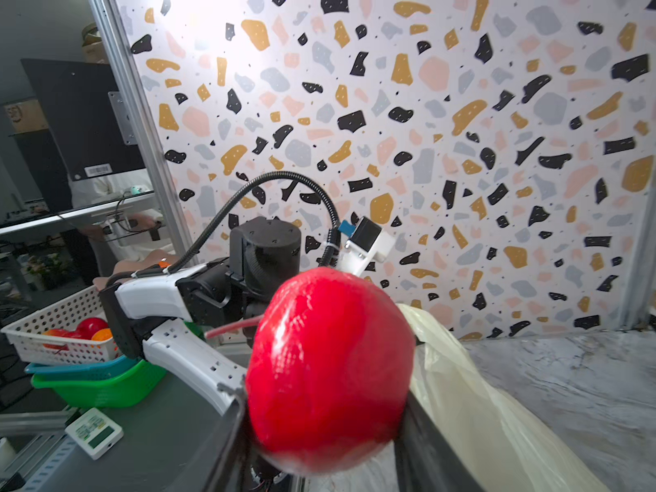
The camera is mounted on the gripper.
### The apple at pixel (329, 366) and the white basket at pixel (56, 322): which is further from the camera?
white basket

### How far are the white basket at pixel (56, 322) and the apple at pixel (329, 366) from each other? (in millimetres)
855

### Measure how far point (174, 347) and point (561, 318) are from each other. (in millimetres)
821

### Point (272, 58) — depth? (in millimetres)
542

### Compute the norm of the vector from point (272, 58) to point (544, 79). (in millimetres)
516

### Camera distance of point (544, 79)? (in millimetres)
515

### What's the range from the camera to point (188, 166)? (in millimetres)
617

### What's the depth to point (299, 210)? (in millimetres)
636

